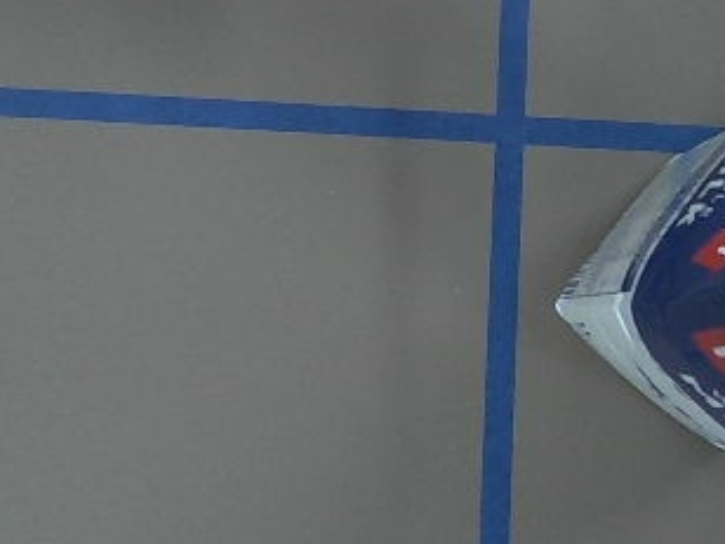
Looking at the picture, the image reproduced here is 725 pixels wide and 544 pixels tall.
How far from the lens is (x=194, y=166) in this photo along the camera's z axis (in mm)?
371

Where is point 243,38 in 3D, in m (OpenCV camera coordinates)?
(-0.041, -0.080, 0.372)

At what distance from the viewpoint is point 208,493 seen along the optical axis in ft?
1.200

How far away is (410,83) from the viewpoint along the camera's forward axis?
37.1cm

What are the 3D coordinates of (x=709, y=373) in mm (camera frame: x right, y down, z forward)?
(70, 20, 219)

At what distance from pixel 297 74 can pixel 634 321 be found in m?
0.163

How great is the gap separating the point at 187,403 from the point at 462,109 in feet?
0.440

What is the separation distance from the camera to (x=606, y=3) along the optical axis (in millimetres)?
371

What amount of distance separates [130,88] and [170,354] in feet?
0.297

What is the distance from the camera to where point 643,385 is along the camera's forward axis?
314 mm

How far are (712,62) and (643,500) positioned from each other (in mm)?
151

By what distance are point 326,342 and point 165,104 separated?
9.7 cm

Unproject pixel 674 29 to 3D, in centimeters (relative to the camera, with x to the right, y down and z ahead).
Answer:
(10.8, -8.4, 37.0)

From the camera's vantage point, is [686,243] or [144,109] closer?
[686,243]

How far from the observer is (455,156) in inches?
14.55

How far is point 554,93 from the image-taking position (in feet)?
1.213

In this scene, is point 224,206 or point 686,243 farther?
point 224,206

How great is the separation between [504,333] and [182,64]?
0.465ft

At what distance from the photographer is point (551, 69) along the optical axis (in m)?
0.370

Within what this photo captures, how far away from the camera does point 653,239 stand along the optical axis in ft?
0.874
